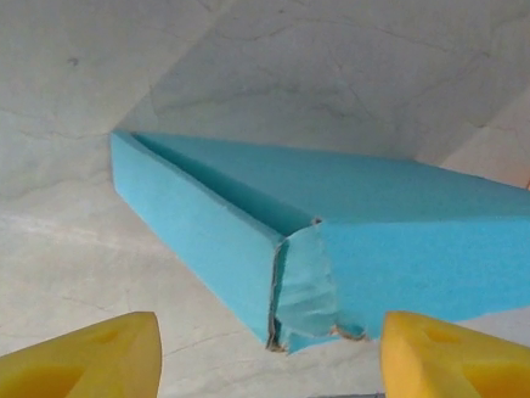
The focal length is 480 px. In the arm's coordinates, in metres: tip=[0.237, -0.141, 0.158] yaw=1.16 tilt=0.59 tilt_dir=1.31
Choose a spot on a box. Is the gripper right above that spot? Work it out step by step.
Box: at (419, 234)
Where the gripper would land: (84, 139)
Offset right in the image ≈ 0.052 m
Offset up in the image ≈ 0.002 m
Image right, in the arm's axes = (cos(yaw), sin(yaw)) = (cos(1.16), sin(1.16)) = (0.399, 0.917)
Image up, in the arm's axes = (-sin(yaw), cos(yaw)) = (-0.917, 0.399)
Move = offset right · image right + offset up · image up = 0.052 · (0.399, 0.917) + 0.002 · (-0.917, 0.399) = (0.019, 0.048) m
New position = tip + move = (0.237, -0.141) + (0.019, 0.048) = (0.256, -0.093) m
Distance to move = √(0.019² + 0.048²) = 0.052 m
Lined up (within 0.02 m)? 0.052 ≥ 0.02, so no
